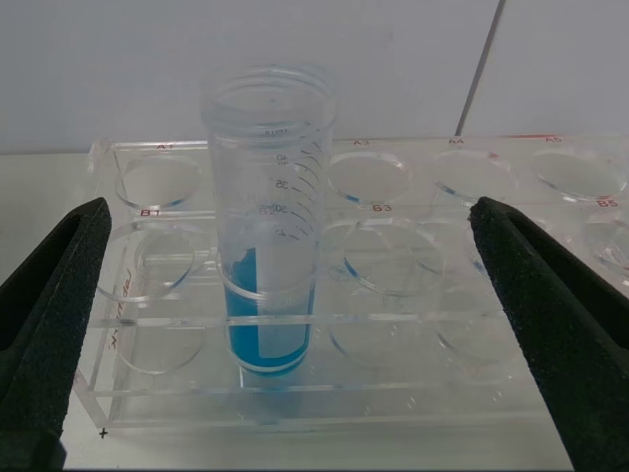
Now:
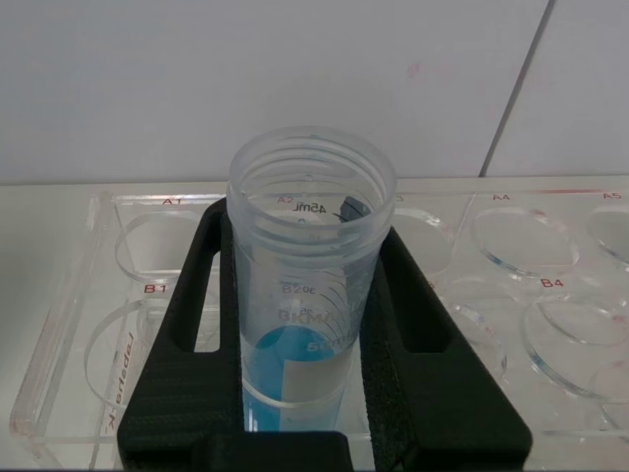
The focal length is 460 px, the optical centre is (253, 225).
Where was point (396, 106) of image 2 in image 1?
[362, 57]
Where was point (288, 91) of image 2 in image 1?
[267, 44]
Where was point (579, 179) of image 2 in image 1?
[527, 126]
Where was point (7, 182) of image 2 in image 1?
[12, 134]
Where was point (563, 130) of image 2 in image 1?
[510, 79]
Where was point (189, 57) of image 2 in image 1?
[179, 13]
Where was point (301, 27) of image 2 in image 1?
out of view
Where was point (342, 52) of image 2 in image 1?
[313, 8]
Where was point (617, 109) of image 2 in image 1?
[556, 60]
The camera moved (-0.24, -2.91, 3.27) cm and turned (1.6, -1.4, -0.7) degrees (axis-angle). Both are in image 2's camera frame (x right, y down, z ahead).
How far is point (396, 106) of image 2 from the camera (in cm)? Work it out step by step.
In image 1: (362, 57)
Lens distortion: small
Corrected for the turn = (362, 57) rotated by (-1.6, 1.4, 0.7) degrees = (375, 72)
Disparity in y = 72 - 106 = -34 px
Pixels from centre = 72 - 225 = -153 px
Depth = (focal length * move down - pixels from centre * move ahead) / disparity = (460 * (-2.91) - (-153) * 3.27) / (-34) = (-1338.6 - (-500.31)) / (-34) = -838.29 / (-34) = 24.7 cm
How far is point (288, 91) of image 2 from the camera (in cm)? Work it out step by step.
In image 1: (267, 44)
Lens distortion: small
Corrected for the turn = (267, 44) rotated by (-1.6, 1.4, 0.7) degrees = (280, 59)
Disparity in y = 59 - 91 = -32 px
Pixels from centre = 59 - 225 = -166 px
Depth = (focal length * move down - pixels from centre * move ahead) / disparity = (460 * (-2.91) - (-166) * 3.27) / (-32) = (-1338.6 - (-542.82)) / (-32) = -795.78 / (-32) = 24.9 cm
